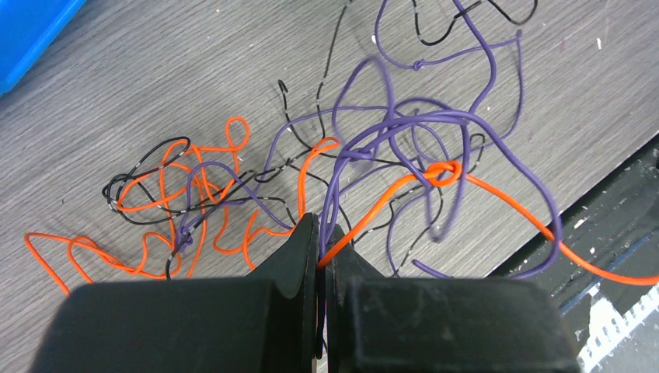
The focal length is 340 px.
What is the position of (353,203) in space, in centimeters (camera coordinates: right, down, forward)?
(1.6, 1.1, 22.3)

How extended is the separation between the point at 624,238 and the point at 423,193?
0.196 metres

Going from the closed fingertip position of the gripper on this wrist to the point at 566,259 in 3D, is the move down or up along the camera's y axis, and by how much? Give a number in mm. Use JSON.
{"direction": "down", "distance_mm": 40}

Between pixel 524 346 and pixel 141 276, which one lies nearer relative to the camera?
pixel 524 346

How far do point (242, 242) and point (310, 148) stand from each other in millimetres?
72

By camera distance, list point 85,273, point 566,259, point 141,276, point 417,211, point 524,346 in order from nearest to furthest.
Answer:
point 524,346 → point 85,273 → point 141,276 → point 417,211 → point 566,259

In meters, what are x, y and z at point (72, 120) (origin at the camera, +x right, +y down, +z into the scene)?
(-0.139, -0.036, 0.179)

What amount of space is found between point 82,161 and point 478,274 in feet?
0.883

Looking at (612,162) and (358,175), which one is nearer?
(358,175)

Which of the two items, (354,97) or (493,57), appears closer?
(354,97)

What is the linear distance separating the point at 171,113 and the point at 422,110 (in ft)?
0.519

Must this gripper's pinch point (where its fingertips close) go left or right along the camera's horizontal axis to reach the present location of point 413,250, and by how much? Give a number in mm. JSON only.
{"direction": "right", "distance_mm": 62}

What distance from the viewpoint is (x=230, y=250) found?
0.206 meters

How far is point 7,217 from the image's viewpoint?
0.579ft

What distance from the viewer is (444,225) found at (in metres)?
0.241

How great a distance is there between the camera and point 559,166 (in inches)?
10.26

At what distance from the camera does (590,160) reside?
267mm

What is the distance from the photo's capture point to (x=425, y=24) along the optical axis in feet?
0.730

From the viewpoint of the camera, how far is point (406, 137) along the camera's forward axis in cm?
22.7

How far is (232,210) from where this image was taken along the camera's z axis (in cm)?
20.4

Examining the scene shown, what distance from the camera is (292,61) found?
8.03 inches

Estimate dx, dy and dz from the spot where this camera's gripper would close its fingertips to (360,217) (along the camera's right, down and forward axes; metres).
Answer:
(0.024, 0.002, 0.075)

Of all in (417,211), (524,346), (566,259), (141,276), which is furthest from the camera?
(566,259)

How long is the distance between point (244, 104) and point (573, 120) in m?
0.249

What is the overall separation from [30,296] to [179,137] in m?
0.118

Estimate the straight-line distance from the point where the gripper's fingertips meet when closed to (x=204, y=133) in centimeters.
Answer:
9.8

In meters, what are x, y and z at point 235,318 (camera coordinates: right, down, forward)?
(-0.009, 0.013, 0.032)
